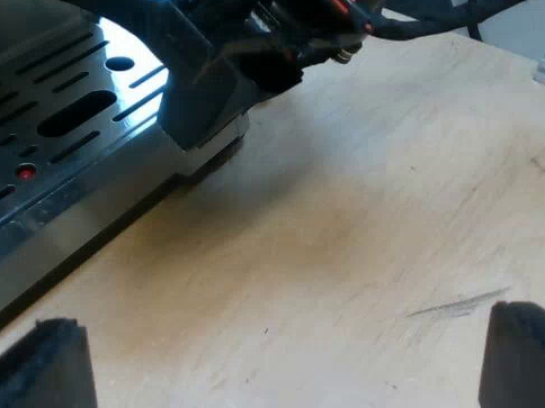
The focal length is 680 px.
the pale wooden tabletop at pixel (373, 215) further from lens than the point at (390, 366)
yep
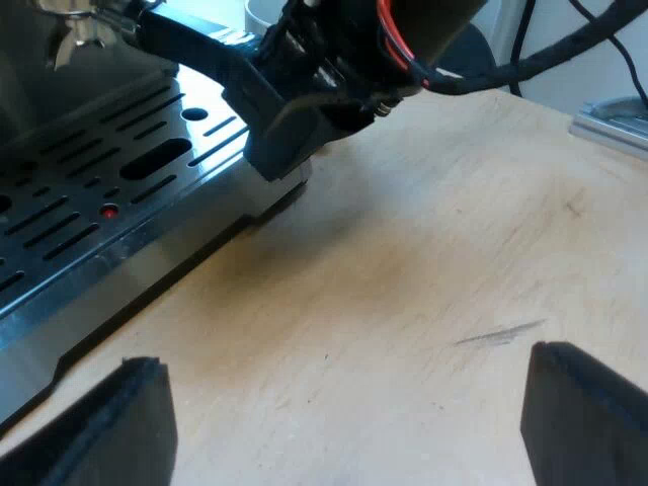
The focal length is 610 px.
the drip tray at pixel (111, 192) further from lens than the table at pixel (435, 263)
nope
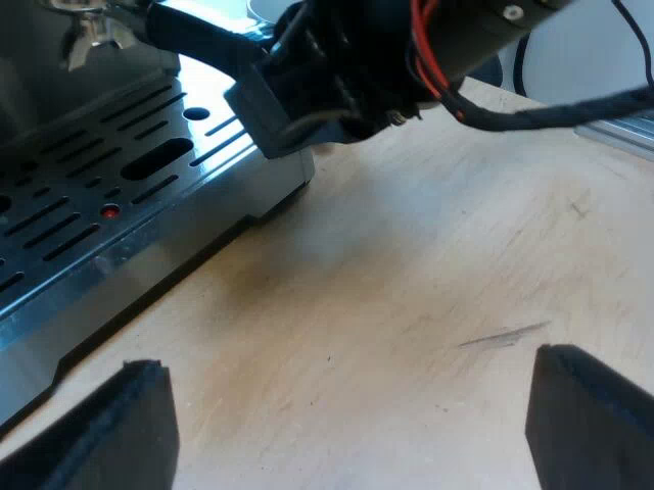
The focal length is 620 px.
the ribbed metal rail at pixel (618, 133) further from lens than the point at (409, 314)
yep
